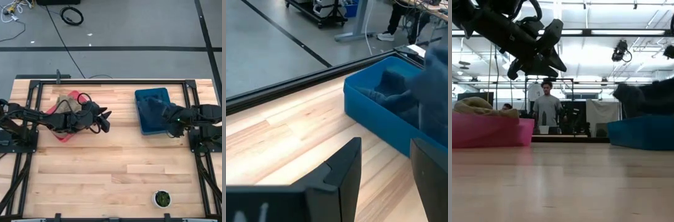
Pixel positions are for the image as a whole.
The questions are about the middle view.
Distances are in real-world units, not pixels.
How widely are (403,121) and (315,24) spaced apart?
3.034 meters

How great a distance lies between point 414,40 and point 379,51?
0.549 m

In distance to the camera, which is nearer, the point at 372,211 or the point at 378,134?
the point at 372,211

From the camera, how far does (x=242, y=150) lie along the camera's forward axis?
0.303 meters

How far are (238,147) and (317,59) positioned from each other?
2.023m

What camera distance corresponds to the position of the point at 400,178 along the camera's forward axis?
0.955ft

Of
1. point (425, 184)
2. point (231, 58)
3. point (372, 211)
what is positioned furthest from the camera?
point (231, 58)

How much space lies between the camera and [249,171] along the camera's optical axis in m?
0.280

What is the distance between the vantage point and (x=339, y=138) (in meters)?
0.338

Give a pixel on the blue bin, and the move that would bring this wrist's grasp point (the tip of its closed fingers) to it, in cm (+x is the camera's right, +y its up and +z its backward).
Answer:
(373,105), offset (3.2, 2.9, -20.9)

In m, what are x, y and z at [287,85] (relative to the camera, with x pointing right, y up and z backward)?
(-0.091, 0.047, -0.397)

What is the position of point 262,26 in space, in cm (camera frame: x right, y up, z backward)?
(-90.7, 103.8, -263.2)

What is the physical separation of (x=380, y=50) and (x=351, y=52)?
1.408 feet

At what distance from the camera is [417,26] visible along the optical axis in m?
2.451

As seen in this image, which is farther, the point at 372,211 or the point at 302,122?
the point at 302,122

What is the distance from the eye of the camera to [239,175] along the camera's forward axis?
27.6 centimetres

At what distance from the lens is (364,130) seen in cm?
35.7

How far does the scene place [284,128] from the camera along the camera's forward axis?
1.125 ft
